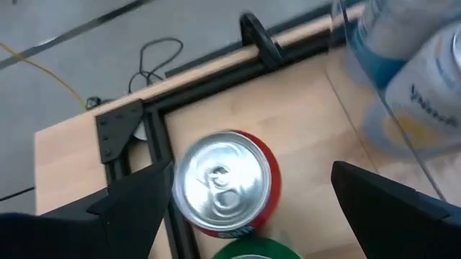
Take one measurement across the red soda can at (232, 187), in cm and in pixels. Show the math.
Actual span ≈ 6.0 cm
Endpoints: (187, 150), (269, 216)
Span in the image = √((269 - 187)² + (216 - 150)²) = 105 px
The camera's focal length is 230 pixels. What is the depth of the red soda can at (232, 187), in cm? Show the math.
Depth = focal length × actual span / span in the image = 230 × 6.0 / 105 = 13.1 cm
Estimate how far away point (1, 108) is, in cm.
160.3
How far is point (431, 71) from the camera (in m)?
0.13
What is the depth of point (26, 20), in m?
1.85
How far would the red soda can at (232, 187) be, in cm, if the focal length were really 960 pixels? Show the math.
Depth = focal length × actual span / span in the image = 960 × 6.0 / 105 = 54.9 cm
